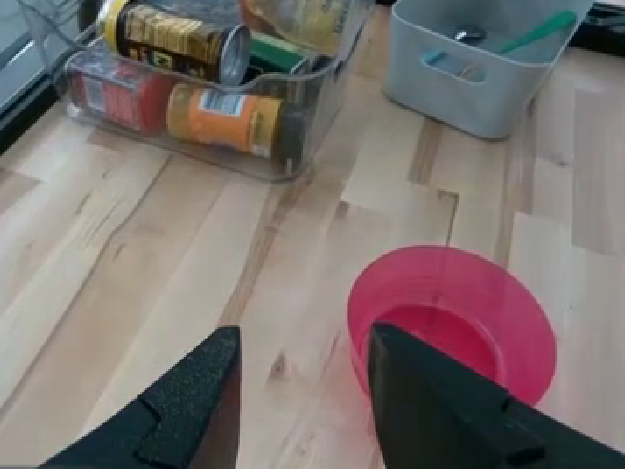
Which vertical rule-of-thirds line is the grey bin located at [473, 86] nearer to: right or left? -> Right
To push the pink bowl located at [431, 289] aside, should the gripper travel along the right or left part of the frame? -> Right
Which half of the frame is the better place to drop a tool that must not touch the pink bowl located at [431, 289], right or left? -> Left
